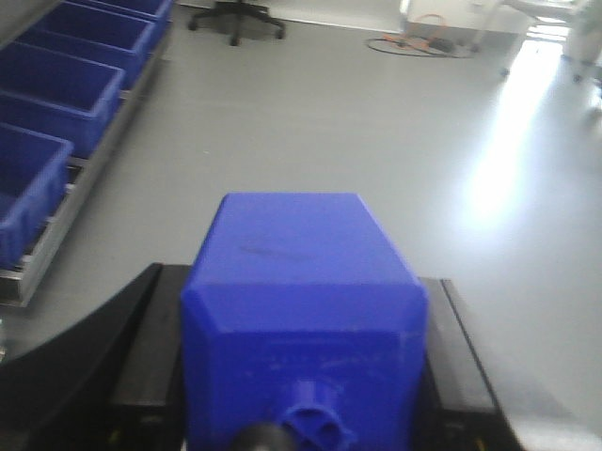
range delta pixel [330, 38] minus pixel [250, 413] = 3.05 m
pixel [334, 111] / pixel [250, 413] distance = 2.31 m
pixel [430, 53]–pixel [330, 38] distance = 0.66 m
distance from camera to pixel [334, 111] = 2.32 m
